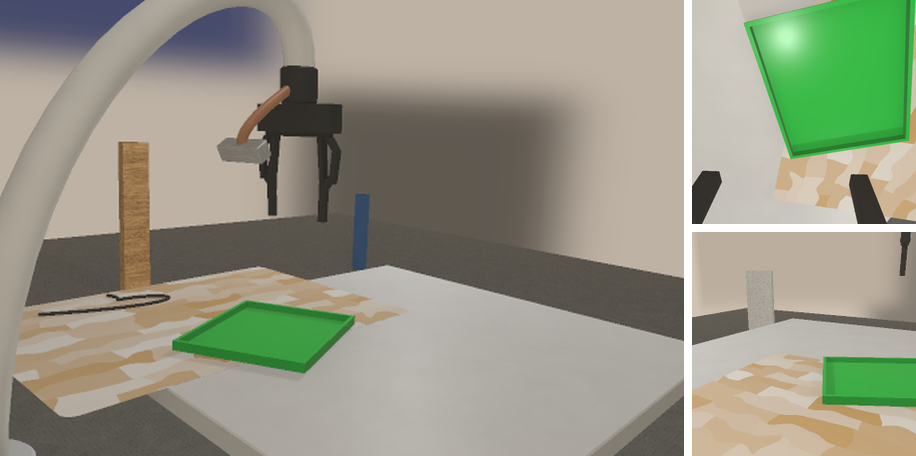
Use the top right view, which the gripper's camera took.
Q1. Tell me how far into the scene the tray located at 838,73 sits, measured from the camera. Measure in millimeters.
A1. 287 mm

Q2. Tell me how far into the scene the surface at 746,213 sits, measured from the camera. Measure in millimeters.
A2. 465 mm

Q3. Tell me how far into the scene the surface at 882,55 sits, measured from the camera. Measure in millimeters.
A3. 272 mm

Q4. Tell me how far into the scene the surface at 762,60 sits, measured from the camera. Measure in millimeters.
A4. 276 mm

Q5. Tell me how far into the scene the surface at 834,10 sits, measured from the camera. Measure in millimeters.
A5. 247 mm

